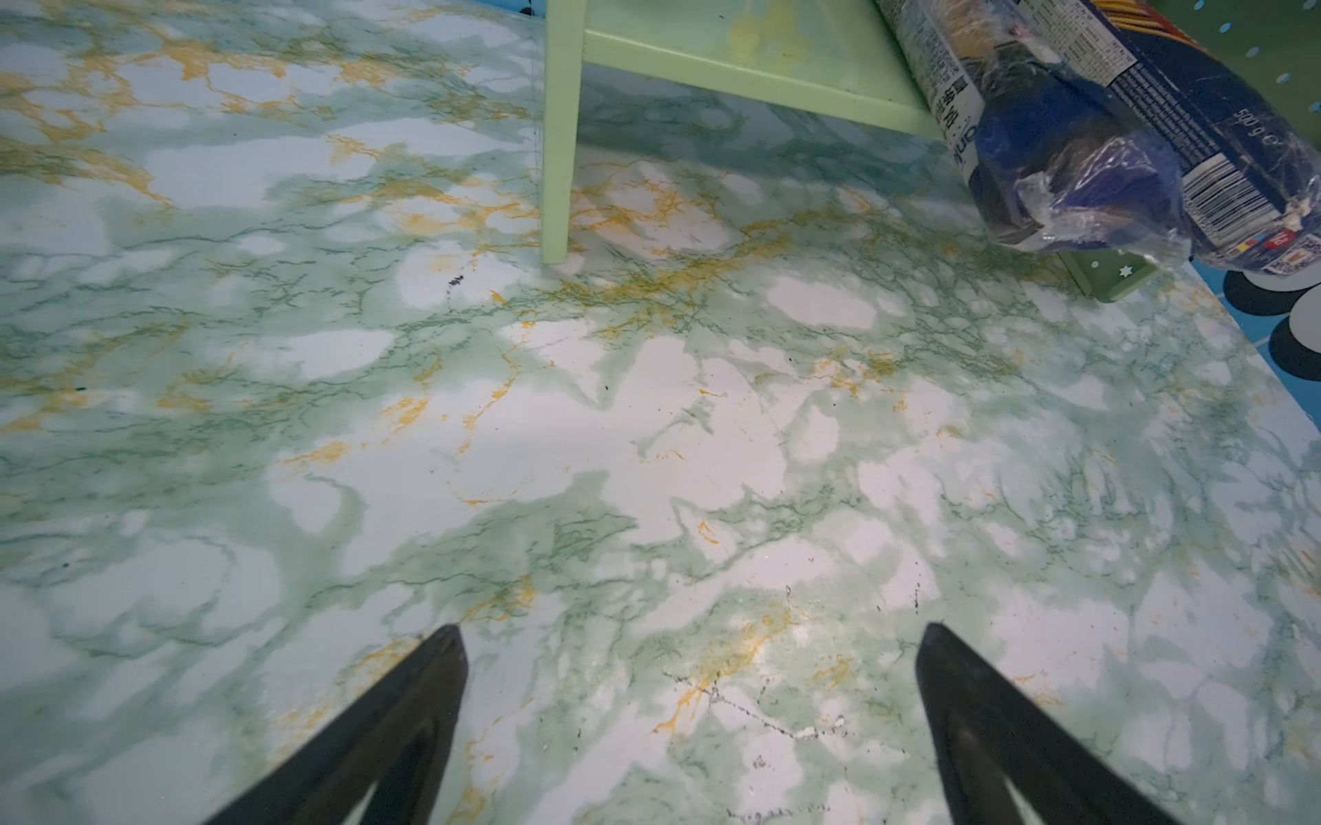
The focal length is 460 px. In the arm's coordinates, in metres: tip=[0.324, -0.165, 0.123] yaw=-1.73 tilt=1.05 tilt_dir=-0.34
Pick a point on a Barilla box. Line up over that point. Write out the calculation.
Barilla box: at (1204, 93)
Going straight down, the gripper lands at: (599, 670)
Error right in the picture ≈ 0.257 m
Error up in the picture ≈ 0.231 m
Picture right, in the arm's axes = (cos(yaw), sin(yaw)) = (cos(-1.73), sin(-1.73)) = (-0.159, -0.987)
Picture up, in the arm's axes = (-sin(yaw), cos(yaw)) = (0.987, -0.159)
Move = error right × picture right + error up × picture up = 0.257 × (-0.159, -0.987) + 0.231 × (0.987, -0.159) = (0.187, -0.290) m
Goal = tip + move = (0.324, -0.165) + (0.187, -0.290) = (0.511, -0.455) m
Length of the move = √(0.187² + (-0.290)²) = 0.345 m
Lined up to begin with (within 0.02 m)? 0.345 ≥ 0.02, so no
